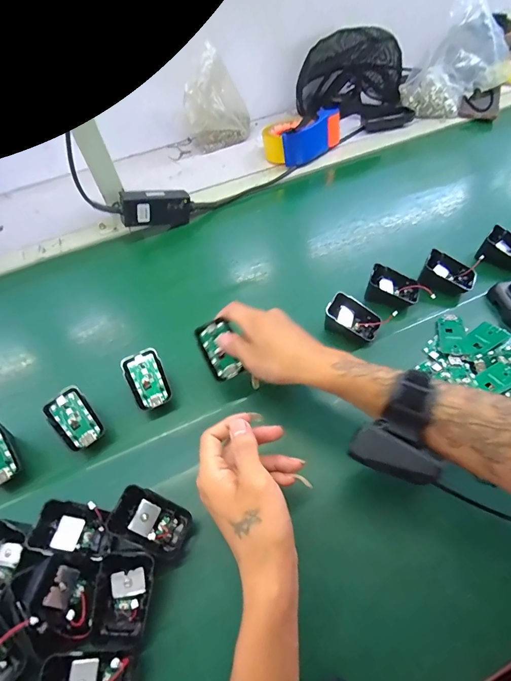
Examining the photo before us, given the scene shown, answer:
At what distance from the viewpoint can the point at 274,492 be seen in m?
0.261

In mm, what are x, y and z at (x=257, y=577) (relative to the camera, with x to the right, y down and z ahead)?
(1, 165, 242)

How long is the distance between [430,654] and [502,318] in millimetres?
375

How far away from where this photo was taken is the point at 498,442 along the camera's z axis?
0.852ft

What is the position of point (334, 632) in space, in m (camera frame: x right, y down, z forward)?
(0.077, 0.281, 0.336)

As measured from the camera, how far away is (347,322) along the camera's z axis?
45.9 cm

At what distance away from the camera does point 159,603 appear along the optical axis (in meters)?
0.303

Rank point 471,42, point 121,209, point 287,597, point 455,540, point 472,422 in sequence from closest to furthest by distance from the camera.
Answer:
point 287,597 → point 472,422 → point 455,540 → point 121,209 → point 471,42

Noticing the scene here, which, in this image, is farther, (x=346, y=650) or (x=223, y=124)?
(x=223, y=124)

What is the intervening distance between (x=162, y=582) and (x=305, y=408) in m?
0.221

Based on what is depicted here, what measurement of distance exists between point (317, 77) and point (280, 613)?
98.2 cm

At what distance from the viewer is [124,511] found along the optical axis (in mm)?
318

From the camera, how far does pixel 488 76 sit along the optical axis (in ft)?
2.285

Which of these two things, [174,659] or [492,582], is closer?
[174,659]

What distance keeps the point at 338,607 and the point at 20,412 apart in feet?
2.446

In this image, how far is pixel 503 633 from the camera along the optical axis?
0.310m

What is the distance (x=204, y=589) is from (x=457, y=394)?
28.3cm

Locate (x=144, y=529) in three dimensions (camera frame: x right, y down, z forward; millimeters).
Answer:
(-104, 177, 326)

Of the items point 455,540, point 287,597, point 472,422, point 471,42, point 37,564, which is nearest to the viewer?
point 287,597

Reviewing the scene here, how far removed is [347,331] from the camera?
438 millimetres

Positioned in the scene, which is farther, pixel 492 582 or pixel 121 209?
pixel 121 209

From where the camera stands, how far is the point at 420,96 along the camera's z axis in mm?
760

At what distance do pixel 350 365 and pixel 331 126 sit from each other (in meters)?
0.583
